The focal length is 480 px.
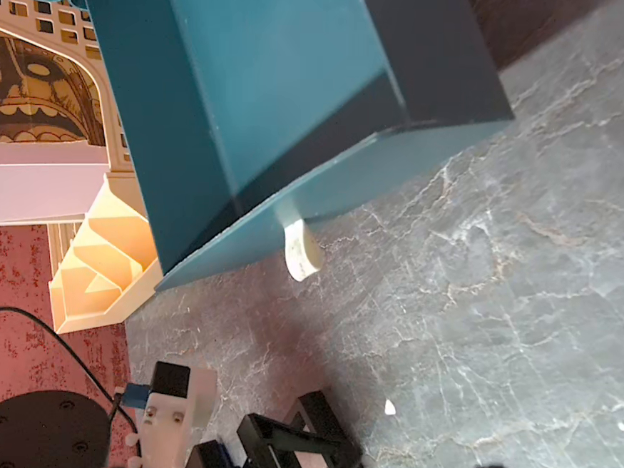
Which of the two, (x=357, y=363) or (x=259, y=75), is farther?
(x=357, y=363)

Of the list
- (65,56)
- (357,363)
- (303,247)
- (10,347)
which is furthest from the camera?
(10,347)

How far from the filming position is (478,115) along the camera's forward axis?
0.15 m

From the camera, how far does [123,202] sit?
16.51 inches

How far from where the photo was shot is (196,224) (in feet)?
0.93

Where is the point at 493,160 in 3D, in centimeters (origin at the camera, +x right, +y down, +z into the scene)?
(8.7, -3.3, 23.5)

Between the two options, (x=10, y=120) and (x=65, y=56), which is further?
(x=65, y=56)

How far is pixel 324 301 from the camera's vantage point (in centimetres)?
33.9

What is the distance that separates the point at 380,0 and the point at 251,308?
0.31 metres

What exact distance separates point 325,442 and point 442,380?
88mm

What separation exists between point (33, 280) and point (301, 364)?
0.54 metres

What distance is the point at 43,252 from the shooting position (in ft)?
2.37

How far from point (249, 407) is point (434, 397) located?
0.21 metres

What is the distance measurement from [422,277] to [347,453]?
12.1 cm

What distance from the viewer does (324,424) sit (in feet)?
1.08

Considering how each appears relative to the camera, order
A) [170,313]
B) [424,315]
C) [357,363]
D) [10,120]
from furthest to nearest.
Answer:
[170,313] → [10,120] → [357,363] → [424,315]

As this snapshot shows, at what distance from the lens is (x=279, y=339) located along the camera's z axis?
385 millimetres

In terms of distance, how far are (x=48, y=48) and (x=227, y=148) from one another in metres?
0.26

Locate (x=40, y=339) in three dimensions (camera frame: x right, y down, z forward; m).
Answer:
(-0.401, 0.144, 0.689)

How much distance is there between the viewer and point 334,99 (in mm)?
225

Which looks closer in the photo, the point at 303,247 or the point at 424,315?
the point at 303,247

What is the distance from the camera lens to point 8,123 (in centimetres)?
39.8

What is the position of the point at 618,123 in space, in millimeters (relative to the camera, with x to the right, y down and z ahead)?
(120, -41, 193)
